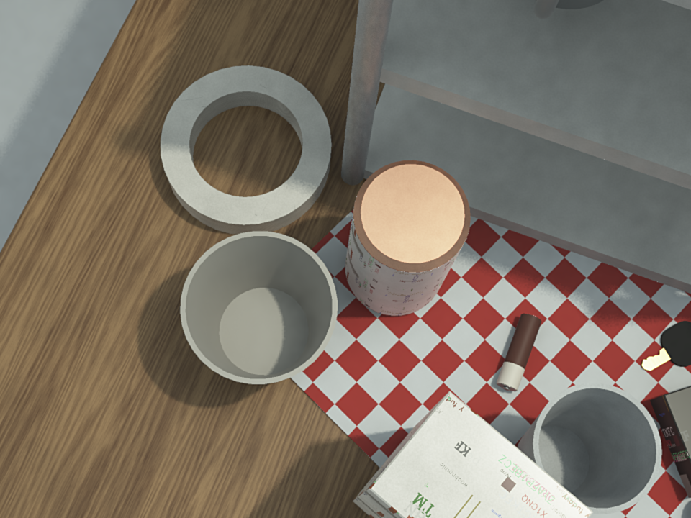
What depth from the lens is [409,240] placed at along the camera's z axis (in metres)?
0.56

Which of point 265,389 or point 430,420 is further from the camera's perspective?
point 265,389

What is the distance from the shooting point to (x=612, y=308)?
0.68 metres

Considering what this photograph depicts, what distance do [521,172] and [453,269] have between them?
0.08 meters

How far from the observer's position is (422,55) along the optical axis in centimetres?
53.8

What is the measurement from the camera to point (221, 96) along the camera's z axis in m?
0.69

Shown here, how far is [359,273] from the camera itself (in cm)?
61.6

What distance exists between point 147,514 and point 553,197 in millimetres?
336

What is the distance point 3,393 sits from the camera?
2.139ft

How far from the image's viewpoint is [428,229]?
22.14 inches

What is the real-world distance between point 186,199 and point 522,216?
8.79 inches

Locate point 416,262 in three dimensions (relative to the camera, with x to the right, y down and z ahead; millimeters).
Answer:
(39, 2, 557)

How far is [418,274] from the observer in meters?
0.56

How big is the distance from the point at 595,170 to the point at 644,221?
0.05 m

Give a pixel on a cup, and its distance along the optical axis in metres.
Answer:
(597, 446), 0.635 metres

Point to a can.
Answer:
[404, 236]

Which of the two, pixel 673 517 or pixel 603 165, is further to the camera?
pixel 603 165

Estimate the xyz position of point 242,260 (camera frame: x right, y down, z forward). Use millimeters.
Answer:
(-64, 1, 629)
